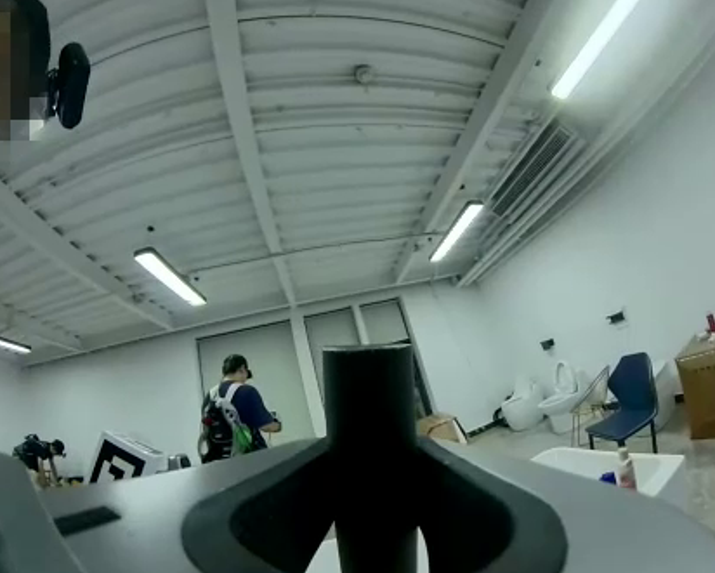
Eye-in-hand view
Pixel <531, 216> — depth?
Answer:
roughly 2.64 m
how far between pixel <209, 158> and pixel <448, 217>
Answer:
roughly 2.59 m
which of pixel <575, 221> and pixel <334, 72> does the camera see from farther away
Answer:
pixel <575, 221>
How far away does pixel <308, 157> sit from the point where this was shot?
Answer:
roughly 1.92 m
Would you say pixel <448, 217> is behind pixel <209, 158>, depth-wise, from the camera's view? True or false?
Answer:
true
